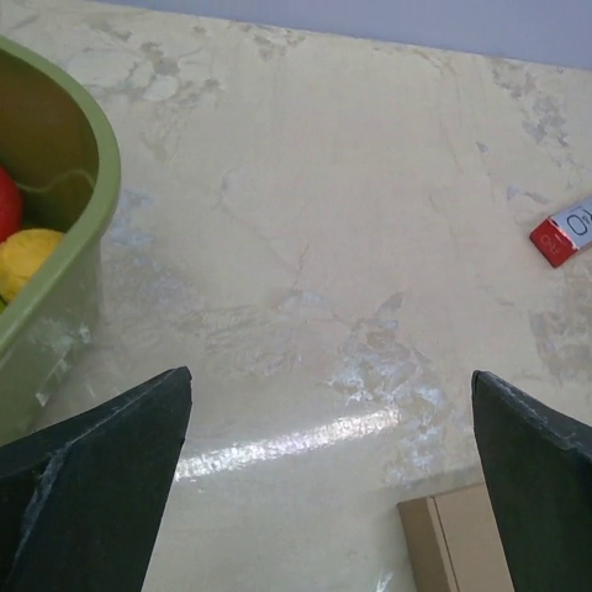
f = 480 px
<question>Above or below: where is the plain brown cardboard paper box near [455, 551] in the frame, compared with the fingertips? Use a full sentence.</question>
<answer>The plain brown cardboard paper box near [455, 551] appears below the fingertips in the frame.</answer>
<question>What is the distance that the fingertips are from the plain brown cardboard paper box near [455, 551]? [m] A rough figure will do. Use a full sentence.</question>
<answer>The distance separating the plain brown cardboard paper box near [455, 551] from the fingertips is 0.23 metres.</answer>
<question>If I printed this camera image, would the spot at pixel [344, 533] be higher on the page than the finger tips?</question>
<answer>No.</answer>
